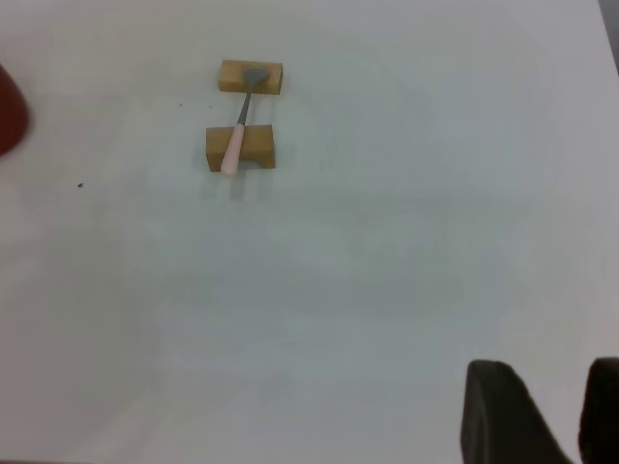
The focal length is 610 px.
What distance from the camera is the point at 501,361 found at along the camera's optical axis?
19.27 inches

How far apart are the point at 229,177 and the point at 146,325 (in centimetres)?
15.8

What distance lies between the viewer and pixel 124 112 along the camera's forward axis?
1.975 feet

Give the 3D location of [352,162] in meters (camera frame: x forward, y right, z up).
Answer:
(0.581, 0.041, 0.066)

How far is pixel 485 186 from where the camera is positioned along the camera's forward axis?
0.571 m

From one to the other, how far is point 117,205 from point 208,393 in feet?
0.636

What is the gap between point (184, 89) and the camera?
24.35 inches

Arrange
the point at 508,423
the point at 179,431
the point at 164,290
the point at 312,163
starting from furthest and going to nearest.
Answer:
the point at 312,163 → the point at 164,290 → the point at 179,431 → the point at 508,423

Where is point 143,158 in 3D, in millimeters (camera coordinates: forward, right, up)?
(576, -157, 70)

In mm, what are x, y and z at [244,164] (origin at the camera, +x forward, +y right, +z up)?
(576, -62, 64)

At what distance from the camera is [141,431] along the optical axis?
455mm

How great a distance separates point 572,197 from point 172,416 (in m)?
0.401

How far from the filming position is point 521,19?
2.235ft

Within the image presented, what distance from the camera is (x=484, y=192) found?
22.35 inches

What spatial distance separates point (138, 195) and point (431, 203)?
0.268 meters

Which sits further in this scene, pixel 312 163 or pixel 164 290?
pixel 312 163

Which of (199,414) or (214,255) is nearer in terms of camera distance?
(199,414)

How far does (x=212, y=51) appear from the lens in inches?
25.40

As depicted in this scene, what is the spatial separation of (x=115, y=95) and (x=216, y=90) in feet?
0.328

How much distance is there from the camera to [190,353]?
1.593 ft

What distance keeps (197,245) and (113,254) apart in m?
0.072

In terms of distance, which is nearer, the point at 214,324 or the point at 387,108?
the point at 214,324

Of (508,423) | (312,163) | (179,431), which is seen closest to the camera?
(508,423)
